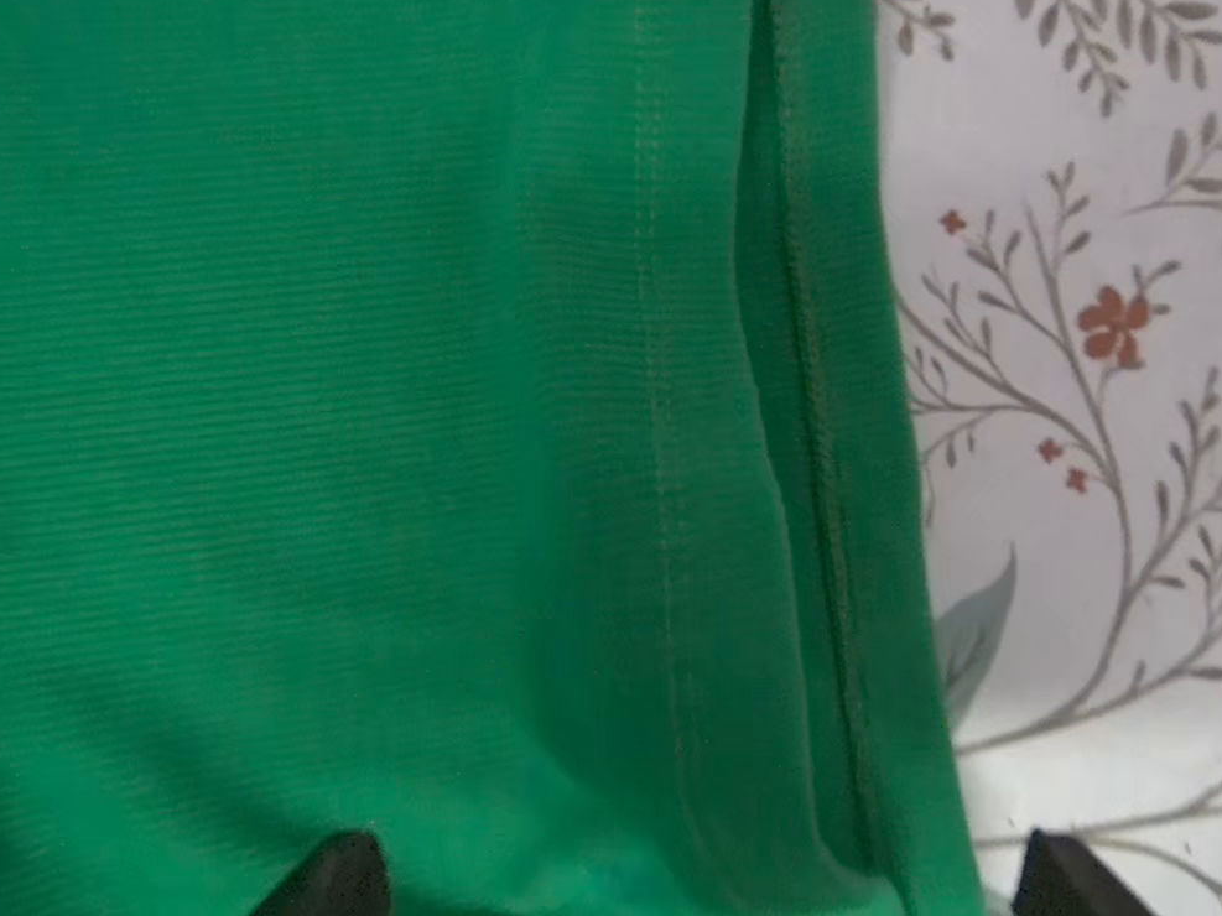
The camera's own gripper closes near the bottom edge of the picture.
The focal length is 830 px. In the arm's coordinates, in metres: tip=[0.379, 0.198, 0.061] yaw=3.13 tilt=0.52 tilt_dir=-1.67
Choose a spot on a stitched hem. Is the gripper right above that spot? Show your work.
Stitched hem: at (810, 333)
Spot straight below the gripper: (683, 762)
Offset right in the picture ~ 0.020 m
Offset up in the picture ~ 0.064 m
Picture right, in the arm's axes = (cos(yaw), sin(yaw)) = (cos(3.13), sin(3.13)) = (-1.000, 0.012)
Picture up, in the arm's axes = (-sin(yaw), cos(yaw)) = (-0.012, -1.000)
Move = offset right * picture right + offset up * picture up = 0.020 * (-1.000, 0.012) + 0.064 * (-0.012, -1.000) = (-0.021, -0.064) m
Goal = tip + move = (0.379, 0.198) + (-0.021, -0.064) = (0.358, 0.134) m
Distance to move = sqrt((-0.021)**2 + (-0.064)**2) = 0.067 m
Lined up (within 0.02 m)? 0.067 >= 0.02, so no
